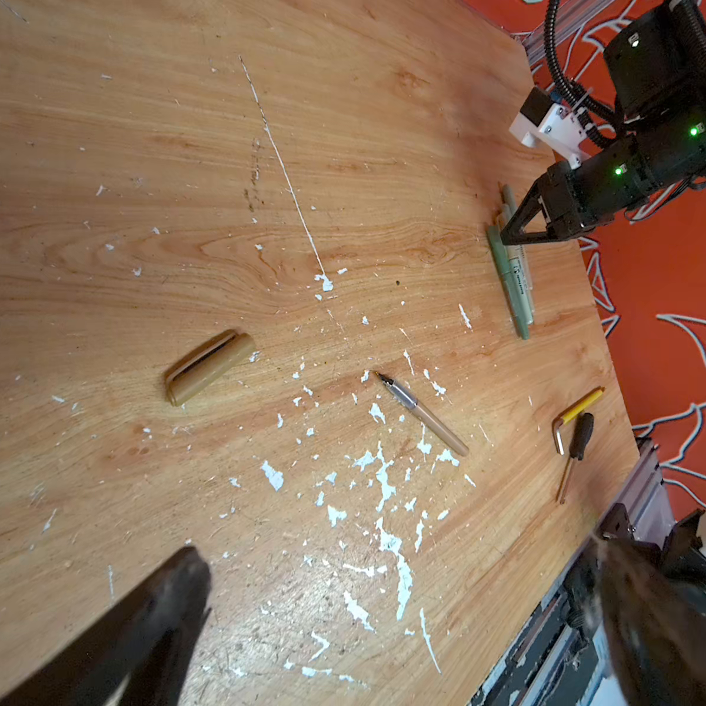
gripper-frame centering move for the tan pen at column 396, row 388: 0.4 cm to the right, 9.8 cm down
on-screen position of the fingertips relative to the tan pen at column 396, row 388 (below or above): below
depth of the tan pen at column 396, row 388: 33.8 cm
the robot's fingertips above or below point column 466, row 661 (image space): above
